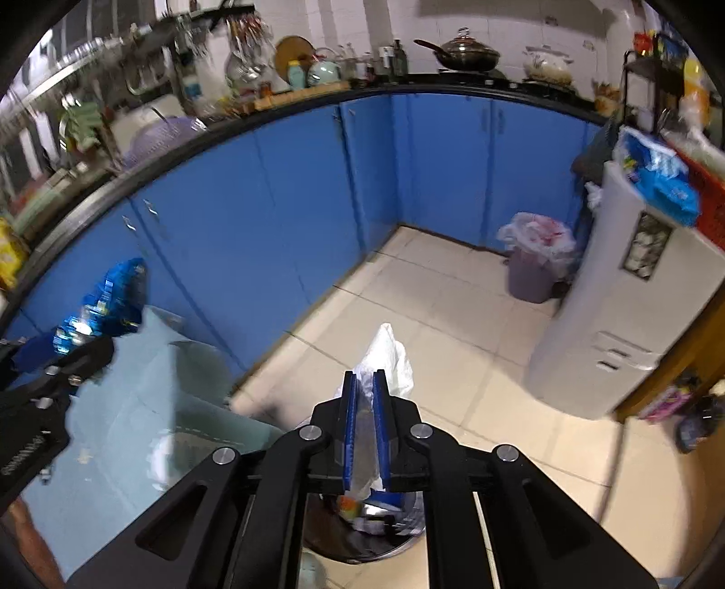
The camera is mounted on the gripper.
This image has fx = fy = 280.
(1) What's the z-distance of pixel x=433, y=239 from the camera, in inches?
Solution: About 54.0 in.
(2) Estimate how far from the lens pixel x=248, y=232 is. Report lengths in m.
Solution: 0.727 m.
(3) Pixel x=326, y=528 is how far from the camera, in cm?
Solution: The depth is 40.2 cm.
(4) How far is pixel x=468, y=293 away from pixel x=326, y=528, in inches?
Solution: Around 38.6 in, point to point.
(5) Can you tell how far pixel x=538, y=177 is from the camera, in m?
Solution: That's 0.838 m.
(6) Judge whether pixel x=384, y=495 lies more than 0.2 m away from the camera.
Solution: yes
